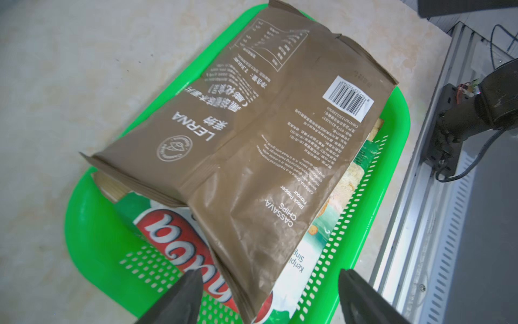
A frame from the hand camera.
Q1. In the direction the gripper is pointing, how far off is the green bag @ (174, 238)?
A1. 4.4 centimetres.

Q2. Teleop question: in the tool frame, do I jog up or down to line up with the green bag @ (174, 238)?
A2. Down.

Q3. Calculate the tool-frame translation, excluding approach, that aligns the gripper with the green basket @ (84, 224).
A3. Left by 16.0 centimetres; down by 2.4 centimetres.

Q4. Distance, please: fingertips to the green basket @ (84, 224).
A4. 17.3 centimetres.

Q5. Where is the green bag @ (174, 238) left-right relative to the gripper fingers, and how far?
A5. Left by 7.3 centimetres.

